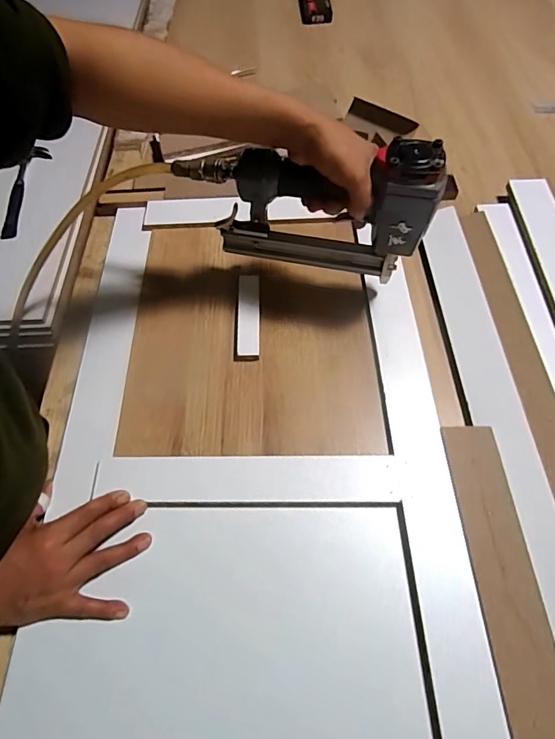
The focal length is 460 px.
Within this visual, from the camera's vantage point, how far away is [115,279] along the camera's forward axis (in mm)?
599

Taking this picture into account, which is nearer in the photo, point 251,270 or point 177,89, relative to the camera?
point 177,89

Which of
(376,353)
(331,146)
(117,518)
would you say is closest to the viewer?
(331,146)

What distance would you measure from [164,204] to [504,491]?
0.550m

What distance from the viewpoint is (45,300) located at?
2.158 ft

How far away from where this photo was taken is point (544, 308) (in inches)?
22.37

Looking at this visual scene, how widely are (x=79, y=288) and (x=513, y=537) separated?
0.581 m

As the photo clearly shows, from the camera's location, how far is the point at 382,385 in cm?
52.0

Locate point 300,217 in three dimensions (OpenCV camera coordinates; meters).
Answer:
(0.030, -0.219, 0.632)

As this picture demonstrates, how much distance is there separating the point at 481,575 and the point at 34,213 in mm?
940

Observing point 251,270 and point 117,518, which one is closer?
point 117,518

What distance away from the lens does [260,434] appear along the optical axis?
0.509 meters

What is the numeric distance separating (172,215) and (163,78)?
0.304 meters

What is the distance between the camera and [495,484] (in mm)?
465

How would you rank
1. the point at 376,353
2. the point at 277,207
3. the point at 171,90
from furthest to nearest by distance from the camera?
the point at 277,207 > the point at 376,353 > the point at 171,90

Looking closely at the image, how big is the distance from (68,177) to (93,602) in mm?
783

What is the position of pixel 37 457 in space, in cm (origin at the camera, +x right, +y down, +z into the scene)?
(-22.2, 7.8, 41.7)

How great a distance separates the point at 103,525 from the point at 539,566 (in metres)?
0.390

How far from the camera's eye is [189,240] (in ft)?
2.061

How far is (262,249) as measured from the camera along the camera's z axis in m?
0.539

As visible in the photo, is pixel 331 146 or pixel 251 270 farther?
pixel 251 270

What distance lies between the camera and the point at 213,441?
499 millimetres

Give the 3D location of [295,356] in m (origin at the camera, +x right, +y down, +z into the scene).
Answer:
(0.019, -0.020, 0.548)
